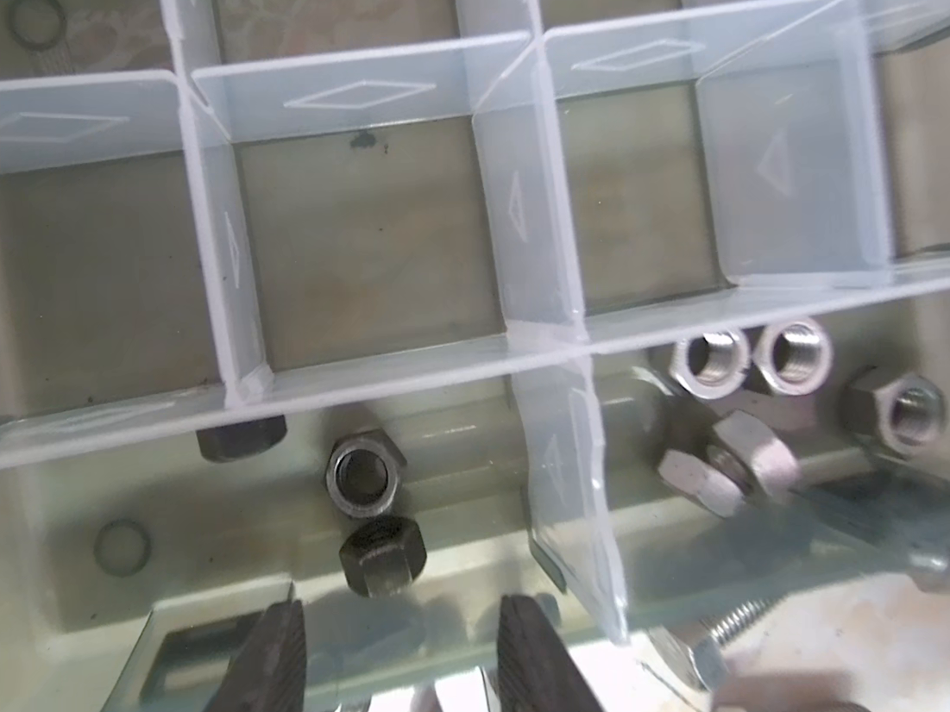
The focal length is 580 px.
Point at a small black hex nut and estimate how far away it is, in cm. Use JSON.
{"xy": [384, 552], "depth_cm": 15.3}
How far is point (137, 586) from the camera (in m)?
0.164
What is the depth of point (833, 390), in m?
0.188
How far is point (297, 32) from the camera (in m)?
0.165
